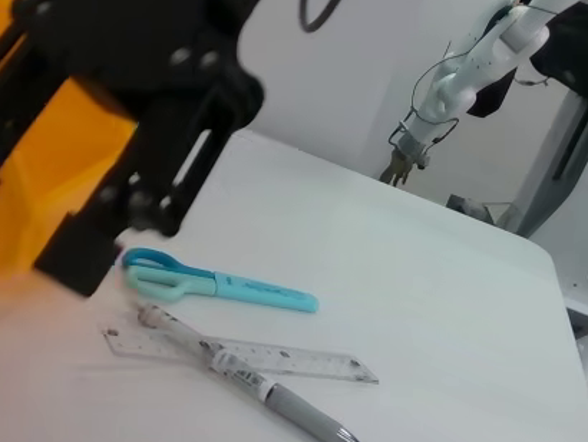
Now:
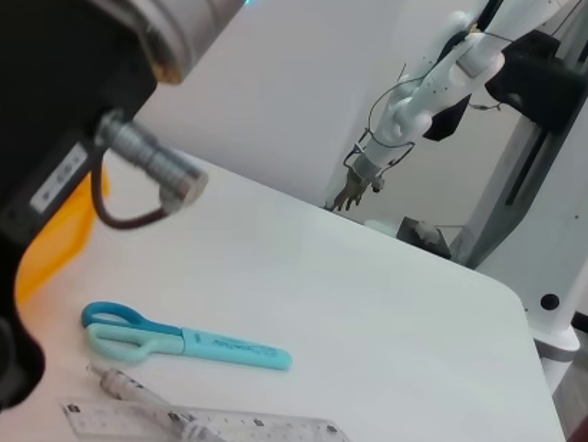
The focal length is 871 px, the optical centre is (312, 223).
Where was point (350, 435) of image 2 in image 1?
[372, 369]
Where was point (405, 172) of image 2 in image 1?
[451, 154]
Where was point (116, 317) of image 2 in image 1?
[154, 262]
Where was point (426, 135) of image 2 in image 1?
[470, 111]
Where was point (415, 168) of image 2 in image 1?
[460, 149]
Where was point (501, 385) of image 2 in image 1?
[524, 332]
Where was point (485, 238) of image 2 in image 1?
[532, 214]
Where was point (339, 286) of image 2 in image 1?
[368, 241]
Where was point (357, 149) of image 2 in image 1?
[402, 128]
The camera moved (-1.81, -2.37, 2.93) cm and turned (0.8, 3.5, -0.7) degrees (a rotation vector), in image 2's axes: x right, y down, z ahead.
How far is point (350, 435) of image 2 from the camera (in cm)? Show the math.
In image 1: (372, 369)
Lens distortion: small
With the camera's turn undone = (372, 369) rotated by (-0.8, -3.5, 0.7) degrees = (317, 382)
Shift in y = 382 - 435 = -53 px
Pixels from centre = 382 - 223 = 159 px
Depth = (focal length · move down - pixels from centre · move ahead) / shift = (871 · (-2.37) - 159 · 2.93) / (-53) = (-2064.27 - 465.87) / (-53) = -2530.14 / (-53) = 47.7 cm
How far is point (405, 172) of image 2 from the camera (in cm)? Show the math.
In image 1: (451, 154)
Lens distortion: small
With the camera's turn undone = (451, 154) rotated by (-0.8, -3.5, 0.7) degrees = (398, 168)
Shift in x = 398 - 405 = -7 px, too small to triangulate
Estimated depth ≈ 283.2 cm
